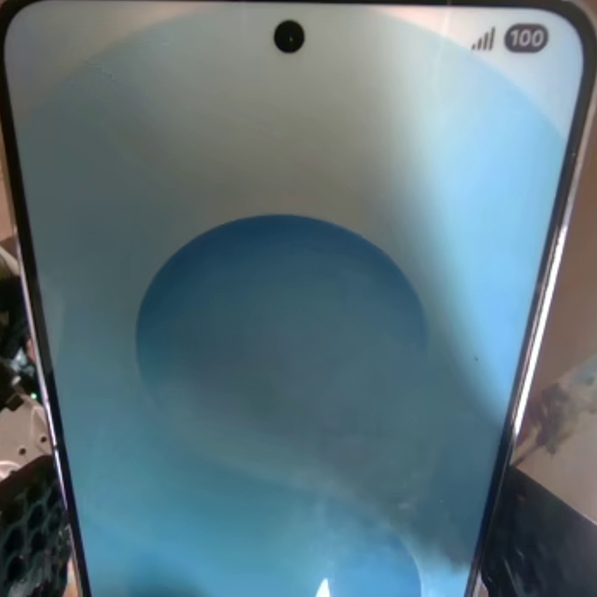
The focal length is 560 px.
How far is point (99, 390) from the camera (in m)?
0.081
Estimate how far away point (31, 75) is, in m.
0.065
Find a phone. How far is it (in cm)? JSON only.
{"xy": [292, 149], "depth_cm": 6.8}
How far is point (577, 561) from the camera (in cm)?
6.6
